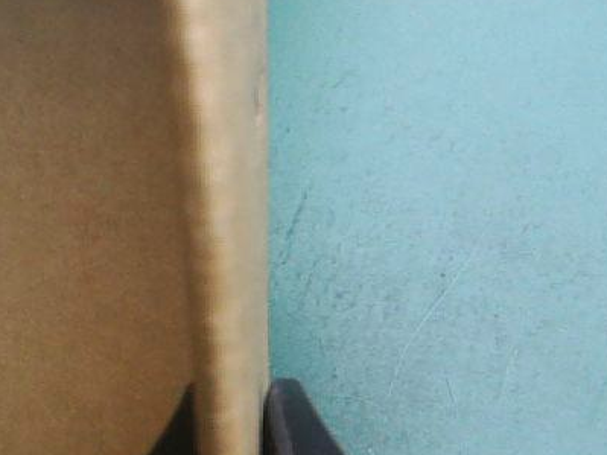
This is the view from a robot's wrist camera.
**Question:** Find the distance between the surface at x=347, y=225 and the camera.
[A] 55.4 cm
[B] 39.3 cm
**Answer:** B

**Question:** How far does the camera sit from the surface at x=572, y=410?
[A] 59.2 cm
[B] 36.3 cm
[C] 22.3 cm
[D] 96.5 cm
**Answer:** B

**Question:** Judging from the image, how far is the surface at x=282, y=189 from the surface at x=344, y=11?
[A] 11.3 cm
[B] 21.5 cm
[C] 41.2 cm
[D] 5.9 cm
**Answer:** A

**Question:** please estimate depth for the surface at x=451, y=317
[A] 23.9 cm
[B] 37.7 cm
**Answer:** B

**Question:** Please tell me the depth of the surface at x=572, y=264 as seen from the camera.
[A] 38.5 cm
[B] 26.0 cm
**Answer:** A

